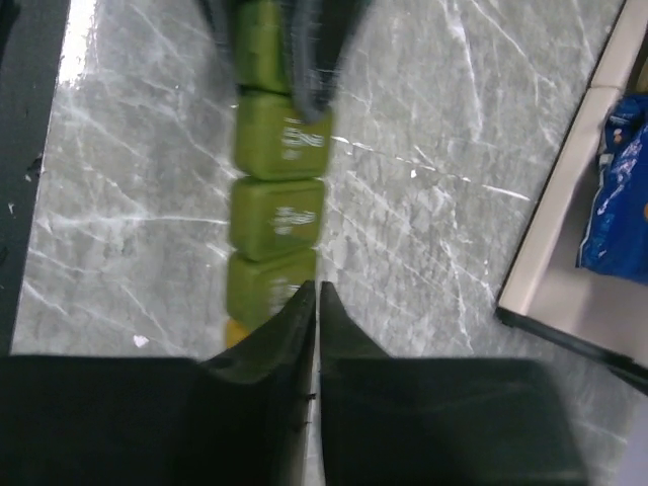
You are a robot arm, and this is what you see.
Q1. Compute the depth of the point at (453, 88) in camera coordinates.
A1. 13.1 inches

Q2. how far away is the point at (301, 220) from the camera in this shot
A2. 6.2 inches

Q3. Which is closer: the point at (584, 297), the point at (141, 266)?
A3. the point at (141, 266)

